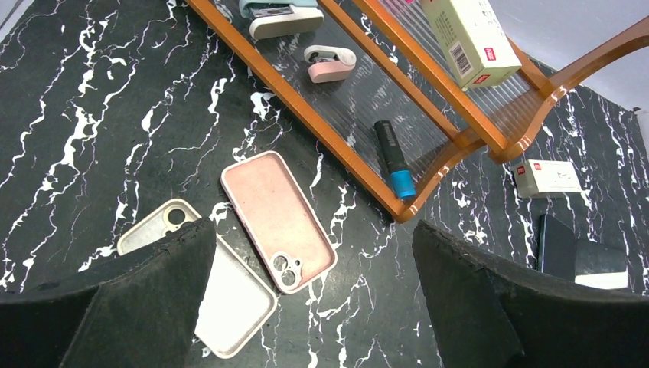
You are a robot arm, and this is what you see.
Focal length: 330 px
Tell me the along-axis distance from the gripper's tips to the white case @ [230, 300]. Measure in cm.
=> 4.0 cm
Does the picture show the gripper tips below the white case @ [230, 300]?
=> No
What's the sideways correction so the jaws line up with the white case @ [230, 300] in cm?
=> 8.4 cm left
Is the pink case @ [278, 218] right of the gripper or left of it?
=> Left
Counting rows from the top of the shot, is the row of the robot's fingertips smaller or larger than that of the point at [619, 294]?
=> Smaller
